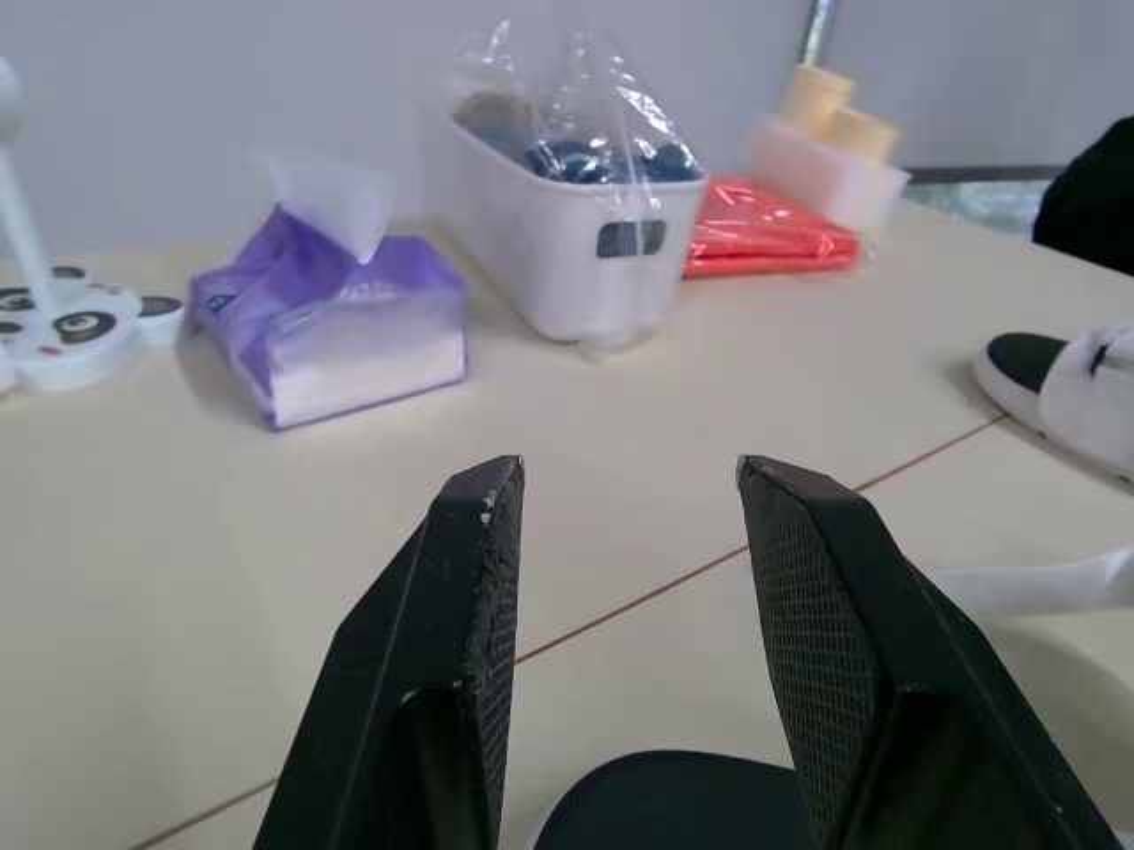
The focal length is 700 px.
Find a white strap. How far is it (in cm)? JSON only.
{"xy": [1088, 390], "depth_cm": 32.4}
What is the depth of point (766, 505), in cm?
8.9
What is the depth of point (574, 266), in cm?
37.6
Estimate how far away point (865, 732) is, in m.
0.061
